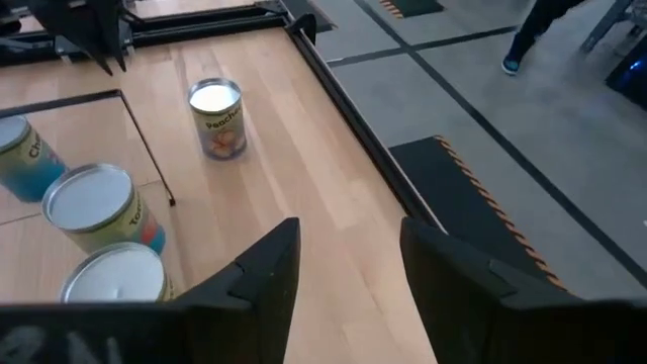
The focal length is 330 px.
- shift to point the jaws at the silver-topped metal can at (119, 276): 6.3 in left and 3.7 in down.
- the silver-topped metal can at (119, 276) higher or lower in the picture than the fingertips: Lower.
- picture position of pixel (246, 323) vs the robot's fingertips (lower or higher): Lower.
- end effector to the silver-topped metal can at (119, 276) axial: 4.1 in.
